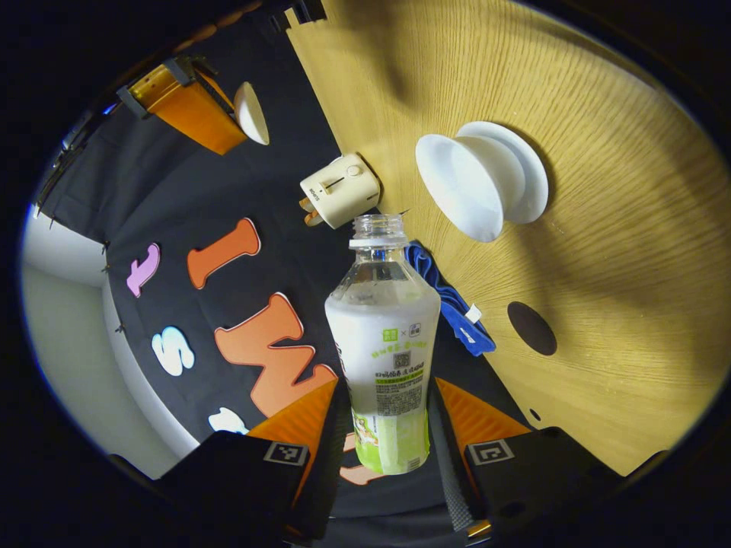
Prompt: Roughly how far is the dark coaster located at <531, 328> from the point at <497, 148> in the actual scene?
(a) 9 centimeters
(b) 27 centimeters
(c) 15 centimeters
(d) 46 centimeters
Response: (b)

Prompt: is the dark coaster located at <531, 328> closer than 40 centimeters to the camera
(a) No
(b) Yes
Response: (b)

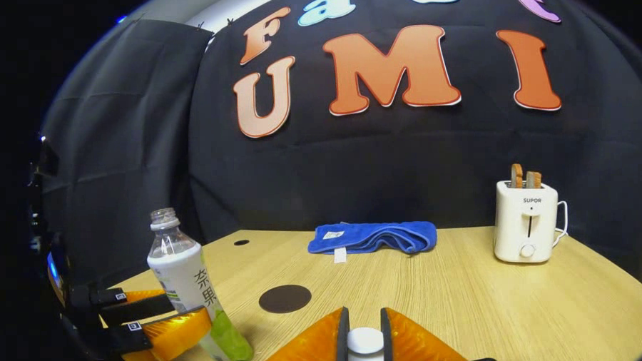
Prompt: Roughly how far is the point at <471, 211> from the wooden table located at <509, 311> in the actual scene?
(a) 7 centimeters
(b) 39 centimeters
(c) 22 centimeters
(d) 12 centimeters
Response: (b)

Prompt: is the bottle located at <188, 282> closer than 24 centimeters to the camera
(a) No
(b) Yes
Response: (b)

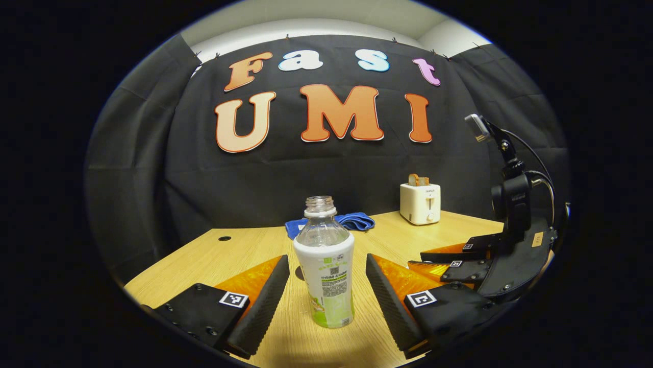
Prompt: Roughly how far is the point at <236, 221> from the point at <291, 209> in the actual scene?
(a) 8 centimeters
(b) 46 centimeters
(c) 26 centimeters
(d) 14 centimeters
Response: (c)

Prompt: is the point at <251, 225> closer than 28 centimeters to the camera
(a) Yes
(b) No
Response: (b)

